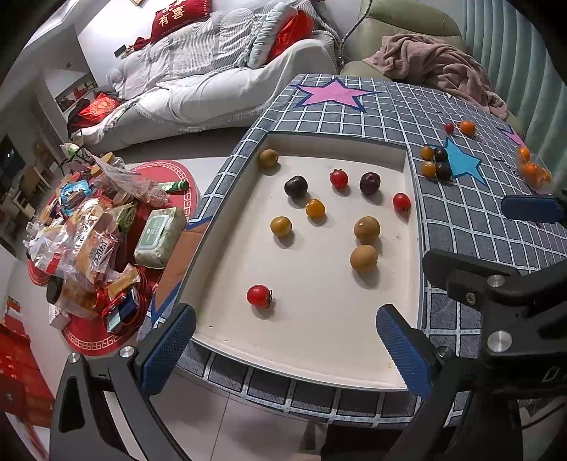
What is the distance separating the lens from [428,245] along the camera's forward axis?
0.208m

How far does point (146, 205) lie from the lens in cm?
57.3

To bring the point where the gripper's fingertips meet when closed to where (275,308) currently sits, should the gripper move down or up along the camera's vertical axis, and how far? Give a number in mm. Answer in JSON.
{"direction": "down", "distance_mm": 26}

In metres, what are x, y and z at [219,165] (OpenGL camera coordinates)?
(-0.397, 0.462, -1.216)

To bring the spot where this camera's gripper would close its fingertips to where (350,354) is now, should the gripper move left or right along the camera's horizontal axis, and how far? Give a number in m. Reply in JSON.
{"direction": "right", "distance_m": 0.056}

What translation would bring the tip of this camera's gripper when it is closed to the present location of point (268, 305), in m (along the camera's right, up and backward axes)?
(-0.016, -0.022, -0.062)

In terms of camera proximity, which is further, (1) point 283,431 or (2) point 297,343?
(1) point 283,431

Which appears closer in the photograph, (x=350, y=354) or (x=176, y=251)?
(x=350, y=354)

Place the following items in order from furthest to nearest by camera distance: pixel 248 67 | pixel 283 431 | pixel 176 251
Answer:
pixel 248 67, pixel 283 431, pixel 176 251

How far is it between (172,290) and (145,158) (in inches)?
71.63

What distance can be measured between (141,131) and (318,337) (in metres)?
1.854

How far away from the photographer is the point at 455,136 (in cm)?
31.3

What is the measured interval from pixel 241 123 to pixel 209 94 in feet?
0.849

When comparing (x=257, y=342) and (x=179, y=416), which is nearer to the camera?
(x=257, y=342)

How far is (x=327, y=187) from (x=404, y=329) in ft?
0.705

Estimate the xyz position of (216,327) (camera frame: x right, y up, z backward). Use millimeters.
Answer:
(-68, -82, -194)

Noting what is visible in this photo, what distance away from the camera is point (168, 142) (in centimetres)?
150.1

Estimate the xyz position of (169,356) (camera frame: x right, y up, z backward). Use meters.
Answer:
(-0.049, -0.048, -0.074)

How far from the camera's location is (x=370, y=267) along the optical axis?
0.625 ft

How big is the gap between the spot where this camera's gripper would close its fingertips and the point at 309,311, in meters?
0.071

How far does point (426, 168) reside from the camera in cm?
25.4

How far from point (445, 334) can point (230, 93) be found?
1249mm

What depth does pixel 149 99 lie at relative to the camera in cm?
110.3

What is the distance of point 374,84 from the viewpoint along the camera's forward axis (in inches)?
18.15

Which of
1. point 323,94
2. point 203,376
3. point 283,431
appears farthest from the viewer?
point 283,431

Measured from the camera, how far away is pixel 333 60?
2.302 feet

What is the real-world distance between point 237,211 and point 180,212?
0.322 metres
